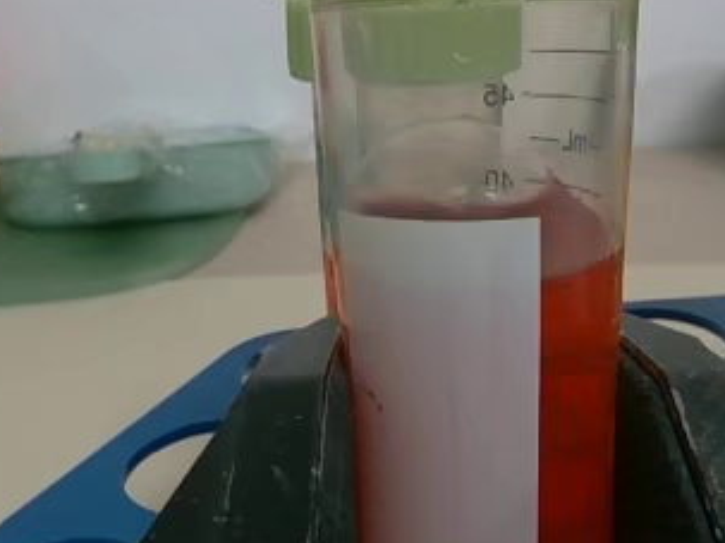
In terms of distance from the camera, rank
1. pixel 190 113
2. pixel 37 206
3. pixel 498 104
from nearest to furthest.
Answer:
pixel 498 104
pixel 37 206
pixel 190 113

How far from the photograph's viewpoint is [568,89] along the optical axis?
72 mm

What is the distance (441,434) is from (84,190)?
1.216 feet

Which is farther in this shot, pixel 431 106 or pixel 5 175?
pixel 5 175

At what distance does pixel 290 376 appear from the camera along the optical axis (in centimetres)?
8.2

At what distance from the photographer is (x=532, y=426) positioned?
0.074 metres

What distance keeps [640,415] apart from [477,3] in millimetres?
36

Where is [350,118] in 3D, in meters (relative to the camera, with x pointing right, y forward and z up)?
(-0.001, 0.075, 0.012)

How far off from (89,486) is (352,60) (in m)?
0.098

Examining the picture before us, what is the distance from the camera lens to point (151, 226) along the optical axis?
0.446m

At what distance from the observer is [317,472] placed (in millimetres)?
70

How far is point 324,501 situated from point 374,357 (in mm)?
14

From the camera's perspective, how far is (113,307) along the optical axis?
35.5 centimetres

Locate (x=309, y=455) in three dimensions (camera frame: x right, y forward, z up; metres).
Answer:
(-0.004, 0.072, -0.014)

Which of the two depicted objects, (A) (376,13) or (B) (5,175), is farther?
(B) (5,175)

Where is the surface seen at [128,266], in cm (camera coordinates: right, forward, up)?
(-9.7, 39.6, 0.2)

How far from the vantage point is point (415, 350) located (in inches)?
2.95

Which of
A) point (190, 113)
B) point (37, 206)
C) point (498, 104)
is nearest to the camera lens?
point (498, 104)

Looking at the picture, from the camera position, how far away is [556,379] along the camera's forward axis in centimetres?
7.4

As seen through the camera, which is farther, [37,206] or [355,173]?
[37,206]

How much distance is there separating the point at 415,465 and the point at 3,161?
0.404 metres

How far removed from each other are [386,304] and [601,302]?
0.017 metres

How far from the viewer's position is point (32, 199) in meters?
0.431
